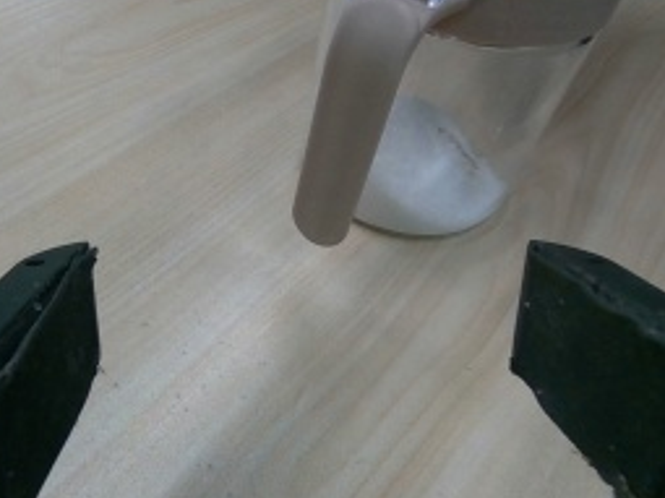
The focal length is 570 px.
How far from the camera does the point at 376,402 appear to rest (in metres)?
0.161

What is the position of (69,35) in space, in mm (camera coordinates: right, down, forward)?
(-122, -99, 246)

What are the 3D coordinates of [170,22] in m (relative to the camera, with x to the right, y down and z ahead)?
(-0.080, -0.112, 0.268)

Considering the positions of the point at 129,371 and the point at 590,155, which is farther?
the point at 590,155

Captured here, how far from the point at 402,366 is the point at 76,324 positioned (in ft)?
0.351

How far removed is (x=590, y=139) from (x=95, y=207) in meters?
0.210

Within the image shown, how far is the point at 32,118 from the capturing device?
208 millimetres

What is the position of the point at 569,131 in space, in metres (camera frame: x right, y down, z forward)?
(0.104, -0.052, 0.263)

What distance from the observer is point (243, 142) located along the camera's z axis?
0.221 m

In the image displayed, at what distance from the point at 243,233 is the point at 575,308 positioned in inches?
4.95

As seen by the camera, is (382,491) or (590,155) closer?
(382,491)

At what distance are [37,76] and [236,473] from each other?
0.183 meters

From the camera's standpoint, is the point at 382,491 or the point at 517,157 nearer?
the point at 382,491

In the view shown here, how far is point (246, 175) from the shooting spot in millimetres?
209

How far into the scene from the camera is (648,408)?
72mm

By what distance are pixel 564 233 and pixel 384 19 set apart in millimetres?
129

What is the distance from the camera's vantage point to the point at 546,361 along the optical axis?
91mm

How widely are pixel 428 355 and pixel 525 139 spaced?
0.075 m

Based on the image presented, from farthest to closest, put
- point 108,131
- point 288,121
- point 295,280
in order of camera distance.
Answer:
point 288,121 → point 108,131 → point 295,280

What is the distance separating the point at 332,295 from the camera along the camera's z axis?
0.182 metres

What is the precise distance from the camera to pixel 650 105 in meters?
0.288

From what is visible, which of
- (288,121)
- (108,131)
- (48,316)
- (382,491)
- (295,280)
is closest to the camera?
(48,316)

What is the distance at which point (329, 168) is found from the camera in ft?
0.467
